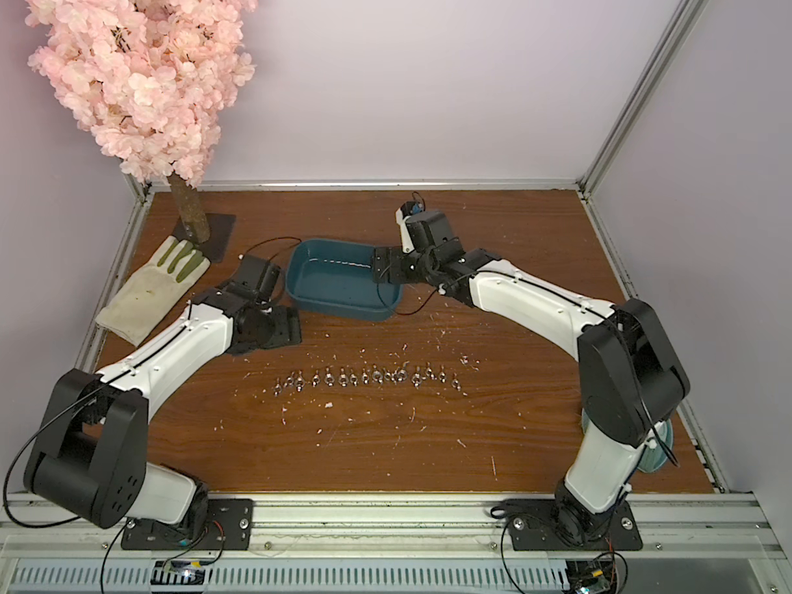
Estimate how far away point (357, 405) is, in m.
0.88
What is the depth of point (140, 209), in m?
1.25
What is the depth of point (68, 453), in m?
0.45
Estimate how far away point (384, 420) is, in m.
0.86
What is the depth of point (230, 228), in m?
1.15
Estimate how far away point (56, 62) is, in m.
0.69
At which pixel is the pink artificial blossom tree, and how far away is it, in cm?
(148, 50), 73.0 cm
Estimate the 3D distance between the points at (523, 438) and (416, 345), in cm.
24.8
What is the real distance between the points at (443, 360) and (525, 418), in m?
0.17
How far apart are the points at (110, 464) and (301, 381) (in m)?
0.49
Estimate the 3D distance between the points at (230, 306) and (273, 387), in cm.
32.9
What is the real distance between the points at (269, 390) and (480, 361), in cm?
41.4
